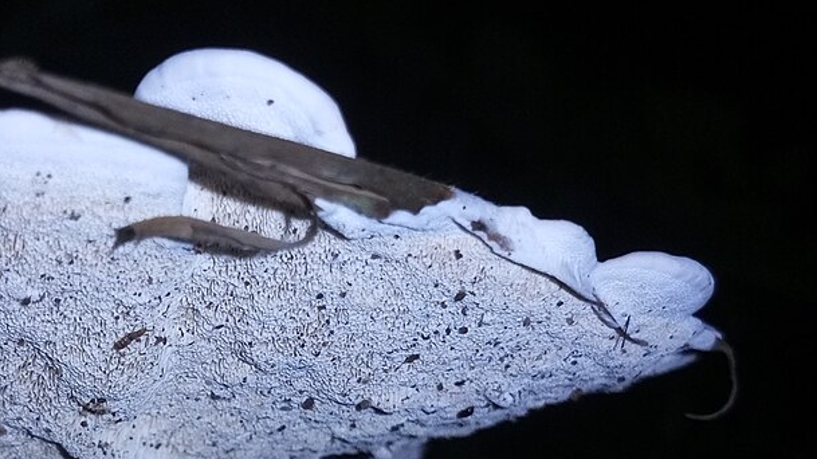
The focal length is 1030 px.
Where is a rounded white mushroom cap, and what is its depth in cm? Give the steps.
Position in the image: (248, 97)
Opposite edges: (152, 70), (348, 129)
Size in pixels = √((348 - 152)² + (129 - 70)²) = 205 px
Real size ≈ 2.1 cm
Depth = focal length · real size / size in pixels = 1030 · 2.1 / 205 = 10.6 cm
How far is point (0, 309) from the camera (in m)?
0.127
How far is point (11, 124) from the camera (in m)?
0.102
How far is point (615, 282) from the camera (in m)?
0.122
